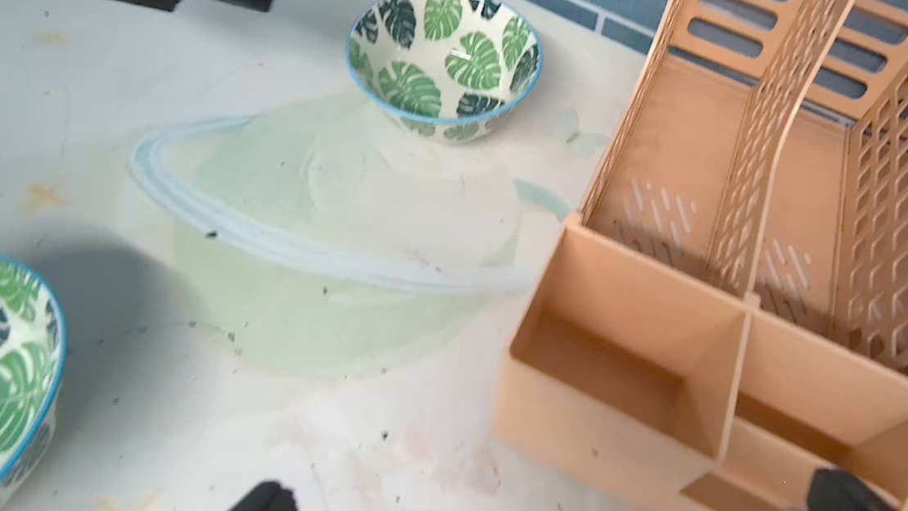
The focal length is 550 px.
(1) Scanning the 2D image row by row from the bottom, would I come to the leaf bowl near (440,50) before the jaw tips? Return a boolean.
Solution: false
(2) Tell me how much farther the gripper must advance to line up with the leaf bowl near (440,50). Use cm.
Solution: about 34.4 centimeters
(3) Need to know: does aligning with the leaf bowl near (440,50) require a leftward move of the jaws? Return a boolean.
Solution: true
